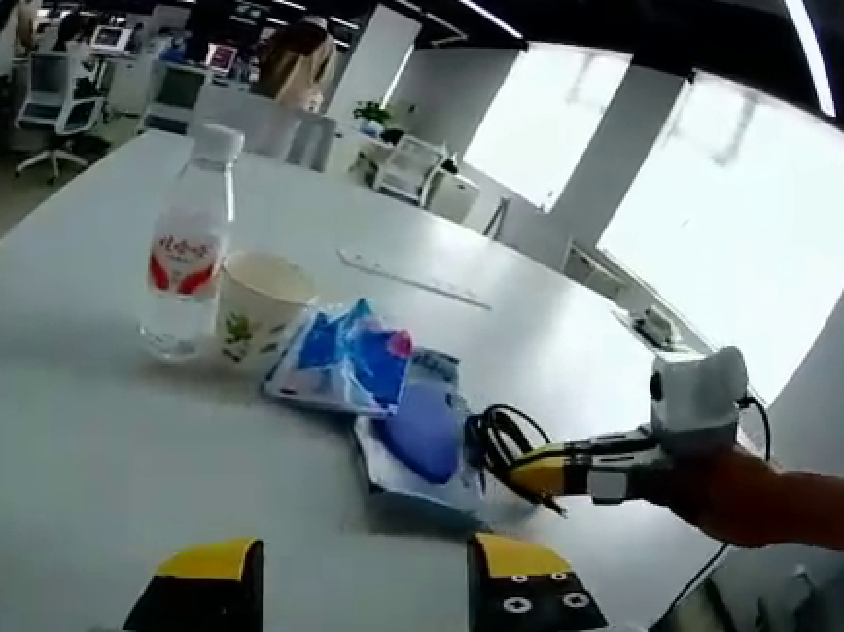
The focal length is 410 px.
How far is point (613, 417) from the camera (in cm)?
57.8
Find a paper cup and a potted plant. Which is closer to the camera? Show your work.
Paper cup: pixel (244, 337), depth ≈ 28.7 cm
Potted plant: pixel (374, 113), depth ≈ 322.3 cm
Comparison: 28.7 < 322.3
Answer: paper cup
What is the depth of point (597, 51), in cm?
254.2
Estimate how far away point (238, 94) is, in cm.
93.4
